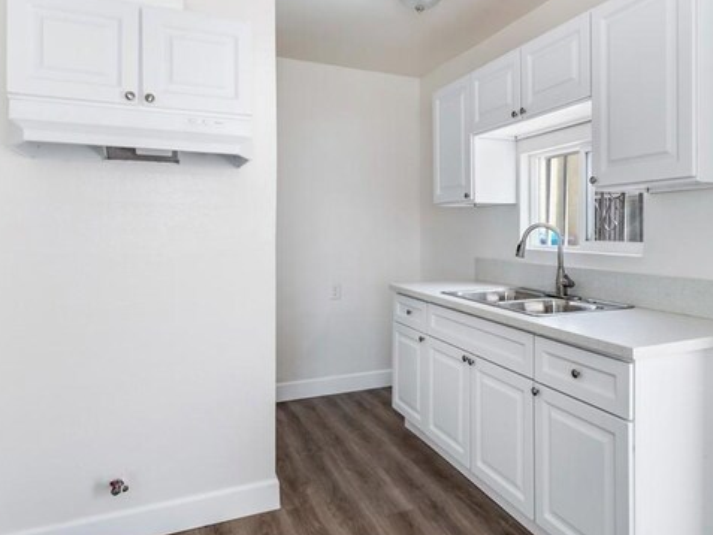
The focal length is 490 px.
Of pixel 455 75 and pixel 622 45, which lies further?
pixel 455 75

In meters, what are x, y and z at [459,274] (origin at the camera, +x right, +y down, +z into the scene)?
(0.72, 0.04, 3.42)

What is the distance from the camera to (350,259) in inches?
147

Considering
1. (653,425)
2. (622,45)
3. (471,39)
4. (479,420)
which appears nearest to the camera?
(653,425)

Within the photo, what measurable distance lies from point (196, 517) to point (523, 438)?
137cm

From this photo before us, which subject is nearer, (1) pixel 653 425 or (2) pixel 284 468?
(1) pixel 653 425

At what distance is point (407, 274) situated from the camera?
12.9ft

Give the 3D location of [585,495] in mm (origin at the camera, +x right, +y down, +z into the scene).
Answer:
(748, 743, 1604)

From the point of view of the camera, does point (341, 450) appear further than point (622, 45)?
Yes

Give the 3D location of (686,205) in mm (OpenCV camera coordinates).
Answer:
(1285, -241, 1843)

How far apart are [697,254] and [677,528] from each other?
37.7 inches

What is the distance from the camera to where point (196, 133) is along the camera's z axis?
1797 mm

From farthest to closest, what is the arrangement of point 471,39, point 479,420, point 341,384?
point 341,384, point 471,39, point 479,420

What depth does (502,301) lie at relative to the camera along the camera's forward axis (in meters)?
2.60

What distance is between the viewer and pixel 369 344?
381 cm

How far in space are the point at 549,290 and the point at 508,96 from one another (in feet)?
3.40

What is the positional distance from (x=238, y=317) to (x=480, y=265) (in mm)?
1676

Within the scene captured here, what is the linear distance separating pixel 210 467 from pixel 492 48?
2782 millimetres

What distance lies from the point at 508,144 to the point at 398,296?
1104 millimetres

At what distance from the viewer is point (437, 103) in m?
3.03

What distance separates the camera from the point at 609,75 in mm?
1794

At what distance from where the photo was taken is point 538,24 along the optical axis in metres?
2.60

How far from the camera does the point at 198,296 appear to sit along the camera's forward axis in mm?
2098
